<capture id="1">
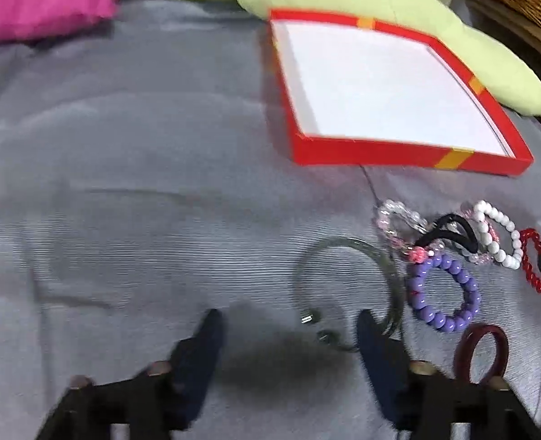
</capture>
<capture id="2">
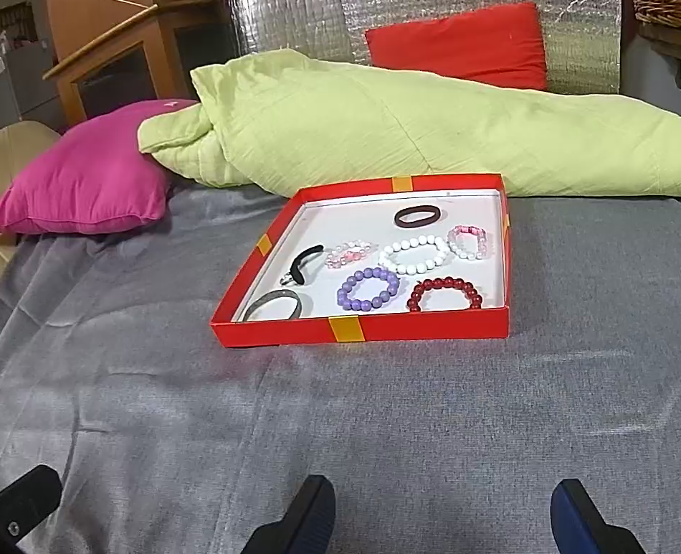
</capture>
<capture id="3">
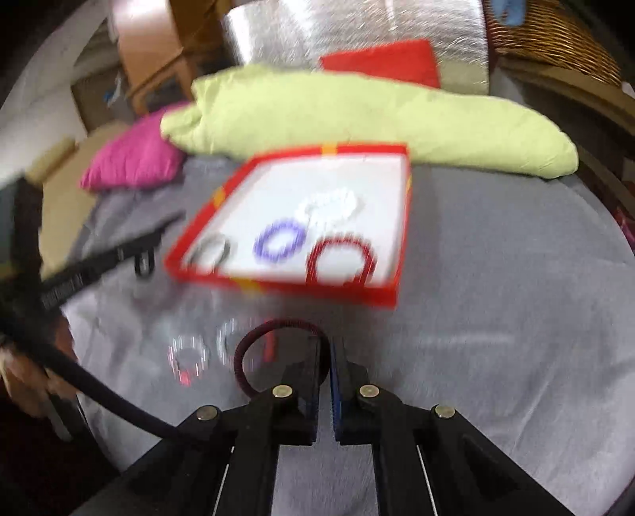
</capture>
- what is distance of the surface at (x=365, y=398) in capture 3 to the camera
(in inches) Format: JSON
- {"answer_in": 2.7}
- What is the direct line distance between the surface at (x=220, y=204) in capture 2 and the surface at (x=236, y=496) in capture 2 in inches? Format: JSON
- {"answer_in": 20.7}
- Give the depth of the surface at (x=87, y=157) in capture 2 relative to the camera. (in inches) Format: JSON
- {"answer_in": 27.5}
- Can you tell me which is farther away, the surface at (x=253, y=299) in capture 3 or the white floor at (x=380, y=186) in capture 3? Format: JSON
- {"answer": "white floor at (x=380, y=186) in capture 3"}
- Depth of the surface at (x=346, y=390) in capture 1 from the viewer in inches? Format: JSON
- {"answer_in": 4.5}
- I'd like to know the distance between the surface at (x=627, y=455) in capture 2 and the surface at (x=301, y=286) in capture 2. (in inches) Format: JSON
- {"answer_in": 13.2}
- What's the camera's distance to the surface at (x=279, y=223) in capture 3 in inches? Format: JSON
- {"answer_in": 10.5}
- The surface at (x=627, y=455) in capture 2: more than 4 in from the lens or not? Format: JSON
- {"answer": true}
